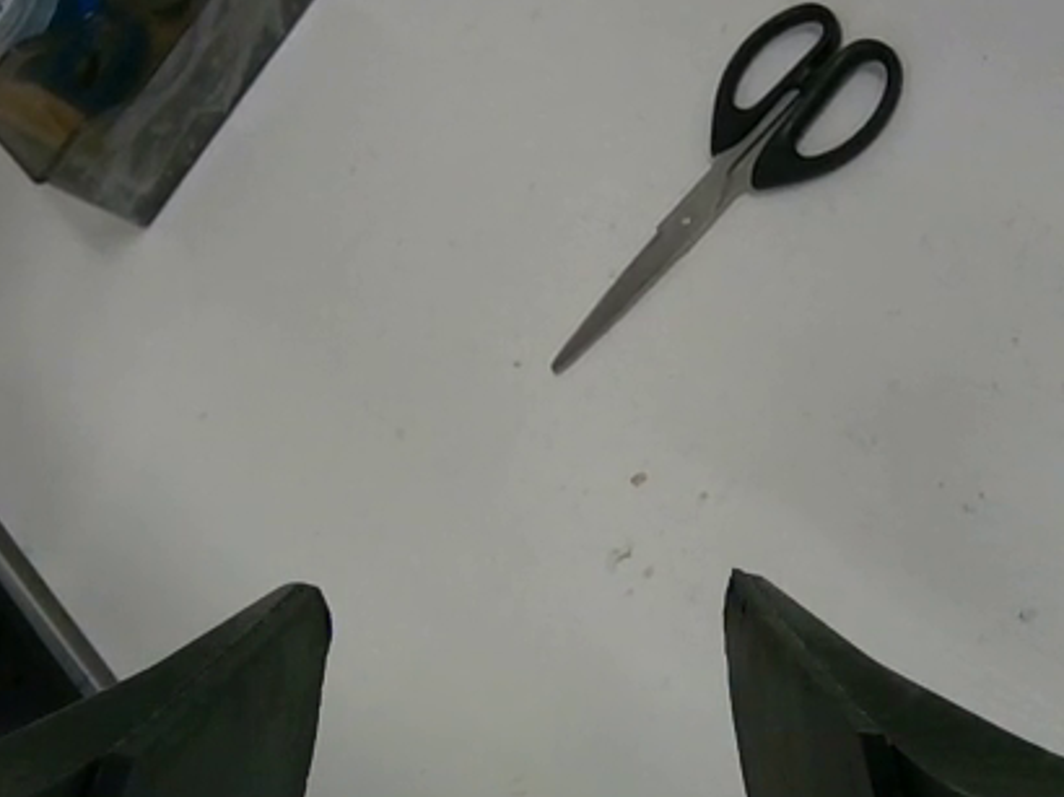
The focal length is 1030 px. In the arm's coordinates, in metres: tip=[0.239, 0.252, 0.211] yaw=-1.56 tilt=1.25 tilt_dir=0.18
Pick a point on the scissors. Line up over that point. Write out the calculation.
Scissors: at (753, 138)
Spot straight below the gripper: (836, 714)
Offset right in the image ≈ -0.005 m
Offset up in the image ≈ 0.196 m
Image right, in the arm's axes = (cos(yaw), sin(yaw)) = (cos(-1.56), sin(-1.56)) = (0.011, -1.000)
Image up, in the arm's axes = (-sin(yaw), cos(yaw)) = (1.000, 0.011)
Move = offset right · image right + offset up · image up = -0.005 · (0.011, -1.000) + 0.196 · (1.000, 0.011) = (0.196, 0.007) m
Goal = tip + move = (0.239, 0.252) + (0.196, 0.007) = (0.435, 0.259) m
Distance to move = √(0.196² + 0.007²) = 0.196 m
Lined up before moving (within 0.02 m)? 0.196 ≥ 0.02, so no
